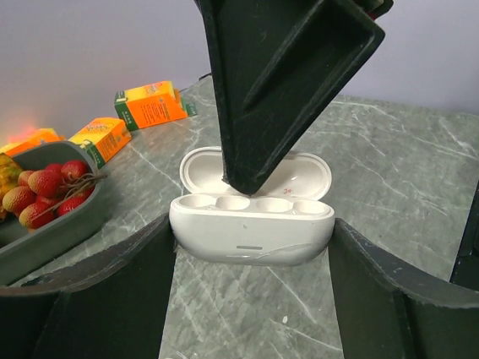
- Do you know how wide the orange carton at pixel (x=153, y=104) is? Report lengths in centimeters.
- 8.8 centimeters
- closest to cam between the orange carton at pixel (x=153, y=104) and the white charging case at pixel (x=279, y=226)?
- the white charging case
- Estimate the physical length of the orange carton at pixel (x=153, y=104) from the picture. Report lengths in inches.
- 5.3 inches
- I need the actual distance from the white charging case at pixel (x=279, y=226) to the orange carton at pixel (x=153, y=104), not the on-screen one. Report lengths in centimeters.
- 65.8 centimeters
